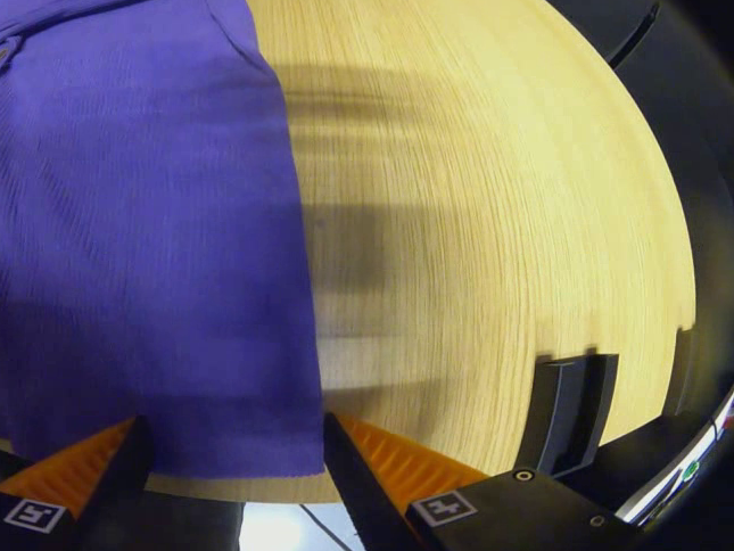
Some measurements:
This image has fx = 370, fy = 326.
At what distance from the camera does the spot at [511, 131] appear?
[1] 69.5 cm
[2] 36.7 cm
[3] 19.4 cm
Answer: 3
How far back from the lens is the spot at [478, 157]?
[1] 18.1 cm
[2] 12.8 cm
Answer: 1
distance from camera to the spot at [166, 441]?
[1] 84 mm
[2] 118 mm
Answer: 2
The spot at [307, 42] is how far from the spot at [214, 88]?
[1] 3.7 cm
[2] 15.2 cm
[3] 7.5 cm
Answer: 3
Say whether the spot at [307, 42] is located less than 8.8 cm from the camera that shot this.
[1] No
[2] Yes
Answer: 1
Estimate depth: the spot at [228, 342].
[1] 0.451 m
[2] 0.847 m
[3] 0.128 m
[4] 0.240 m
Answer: 3
